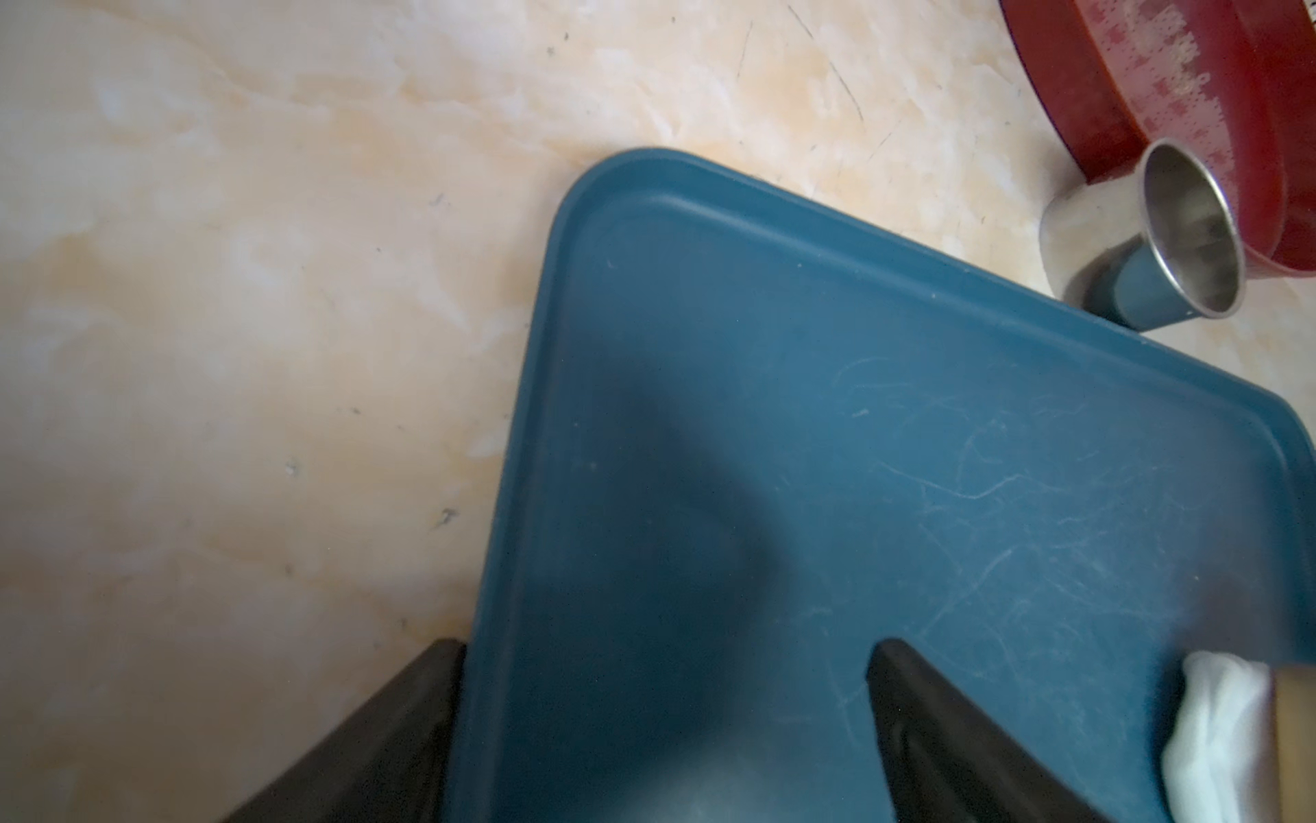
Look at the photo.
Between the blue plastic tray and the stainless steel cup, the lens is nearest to the blue plastic tray.
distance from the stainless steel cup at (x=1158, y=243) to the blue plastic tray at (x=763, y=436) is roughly 0.17 metres
